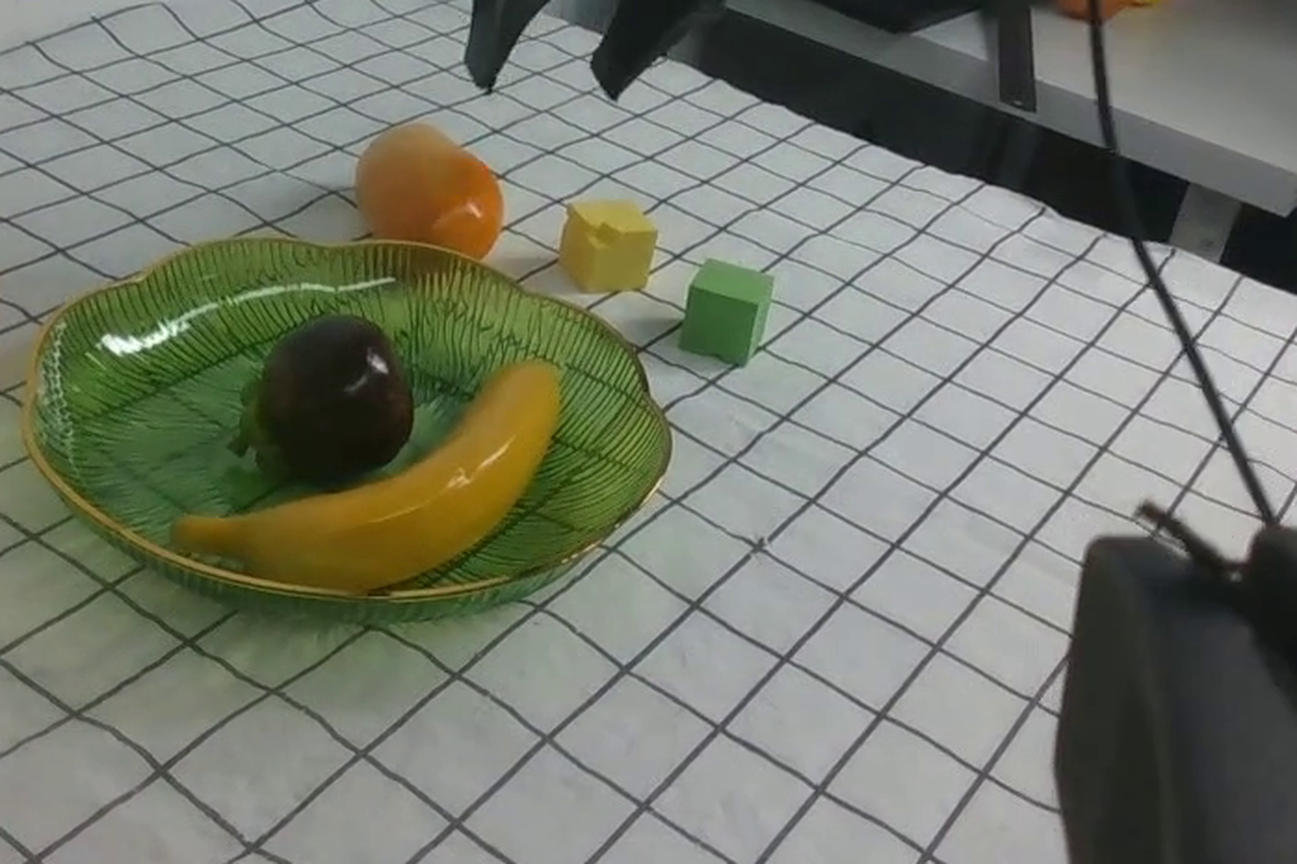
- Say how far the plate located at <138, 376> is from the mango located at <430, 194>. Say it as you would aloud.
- one hundred seventy-seven millimetres
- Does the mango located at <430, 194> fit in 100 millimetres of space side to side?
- yes
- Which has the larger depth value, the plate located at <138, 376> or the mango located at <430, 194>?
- the mango
